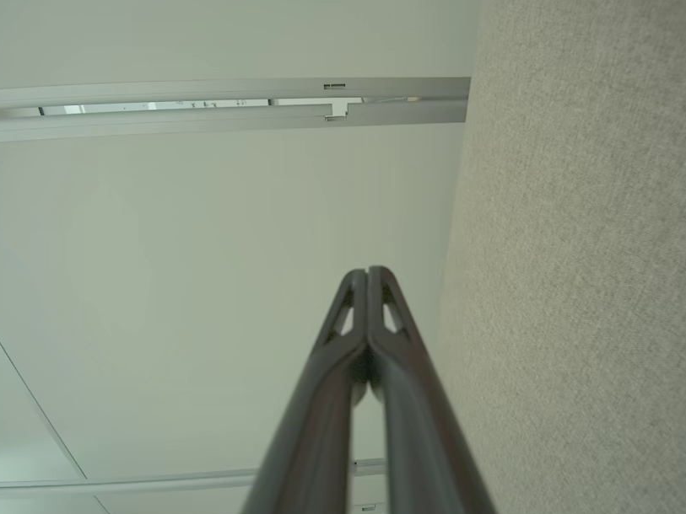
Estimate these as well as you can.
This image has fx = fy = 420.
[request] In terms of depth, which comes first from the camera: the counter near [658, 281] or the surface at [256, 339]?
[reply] counter near [658, 281]
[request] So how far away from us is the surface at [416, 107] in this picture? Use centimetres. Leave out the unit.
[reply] 67.6
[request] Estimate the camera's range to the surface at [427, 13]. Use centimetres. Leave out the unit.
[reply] 60.4
